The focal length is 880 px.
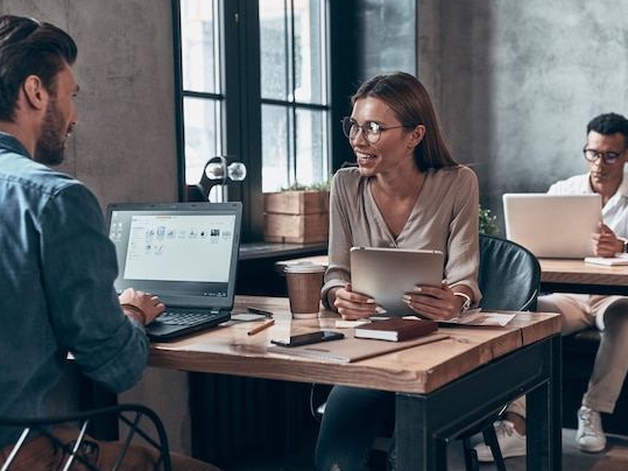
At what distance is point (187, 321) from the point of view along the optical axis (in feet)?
6.68

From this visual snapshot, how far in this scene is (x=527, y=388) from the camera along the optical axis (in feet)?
6.50

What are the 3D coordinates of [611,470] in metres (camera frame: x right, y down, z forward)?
(1.16, 0.92, 3.44)

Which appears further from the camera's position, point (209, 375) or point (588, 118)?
point (588, 118)

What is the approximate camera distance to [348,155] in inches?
189

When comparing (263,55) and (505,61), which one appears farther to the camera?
(505,61)

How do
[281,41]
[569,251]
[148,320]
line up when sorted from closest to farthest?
[148,320], [569,251], [281,41]

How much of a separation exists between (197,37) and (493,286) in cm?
182

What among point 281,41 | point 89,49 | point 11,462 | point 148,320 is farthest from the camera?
point 281,41

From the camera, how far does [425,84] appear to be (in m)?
4.93

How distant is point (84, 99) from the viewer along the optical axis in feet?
9.75

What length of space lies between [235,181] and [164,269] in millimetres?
1612

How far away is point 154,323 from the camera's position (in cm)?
202

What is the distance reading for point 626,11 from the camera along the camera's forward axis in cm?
468

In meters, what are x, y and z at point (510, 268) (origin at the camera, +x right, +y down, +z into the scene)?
(0.58, 0.10, 2.57)

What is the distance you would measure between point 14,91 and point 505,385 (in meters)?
1.16

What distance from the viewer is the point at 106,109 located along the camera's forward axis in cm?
306

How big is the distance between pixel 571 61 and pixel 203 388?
9.22ft

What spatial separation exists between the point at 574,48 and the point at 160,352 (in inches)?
146

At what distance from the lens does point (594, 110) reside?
189 inches

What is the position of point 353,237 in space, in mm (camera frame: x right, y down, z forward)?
(119, 5, 2643)

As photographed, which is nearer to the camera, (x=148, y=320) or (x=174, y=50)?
(x=148, y=320)

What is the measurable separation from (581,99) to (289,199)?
6.26ft
